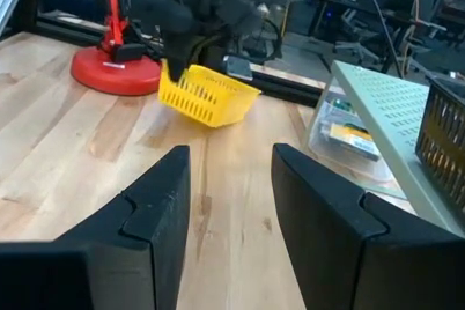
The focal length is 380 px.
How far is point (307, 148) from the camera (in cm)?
56.8
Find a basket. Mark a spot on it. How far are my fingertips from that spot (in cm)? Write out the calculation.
Where the fingertips would meet: at (241, 164), depth: about 10.9 cm
Basket: at (214, 98), depth: about 47.3 cm
Ahead = object depth - fingertip depth = 47.3 - 10.9 = 36.4 cm
Right of the fingertips: about 0.2 cm
Down from the fingertips: about -2.1 cm
Total distance = sqrt(ahead^2 + right^2 + down^2) = sqrt(36.4^2 + 0.2^2 + (-2.1)^2) = 36.5 cm
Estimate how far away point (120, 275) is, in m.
0.042
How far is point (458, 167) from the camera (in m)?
0.199
